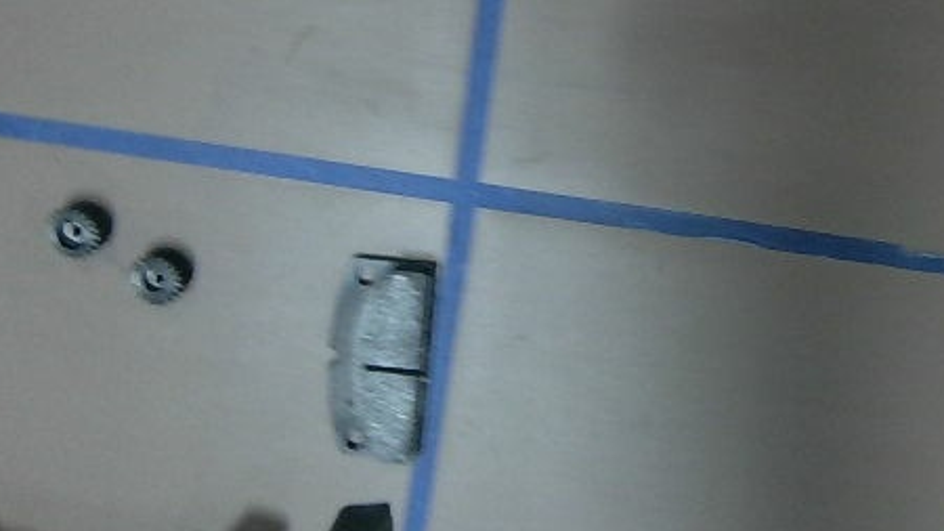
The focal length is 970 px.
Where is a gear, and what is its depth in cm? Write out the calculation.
Position in the image: (164, 271)
Endpoints: (138, 287), (190, 260)
Apparent span = √((190 - 138)² + (287 - 260)²) = 59 px
Actual span ≈ 2.4 cm
Depth = focal length × actual span / apparent span = 970 × 2.4 / 59 = 39.5 cm
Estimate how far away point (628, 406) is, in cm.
41.5
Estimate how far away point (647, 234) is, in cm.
39.5
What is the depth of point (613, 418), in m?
0.416
